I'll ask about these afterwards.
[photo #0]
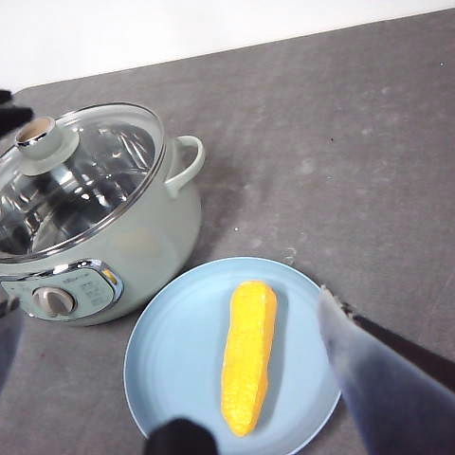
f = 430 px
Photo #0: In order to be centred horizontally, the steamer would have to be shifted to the right.
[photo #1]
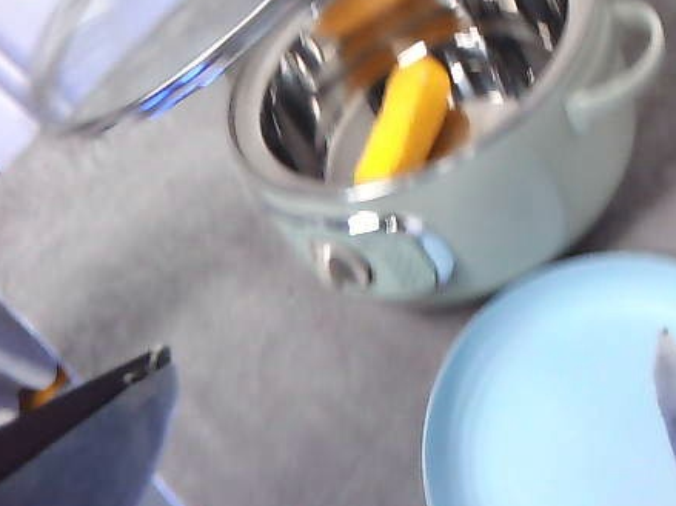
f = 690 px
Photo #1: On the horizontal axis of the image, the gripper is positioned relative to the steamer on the left.
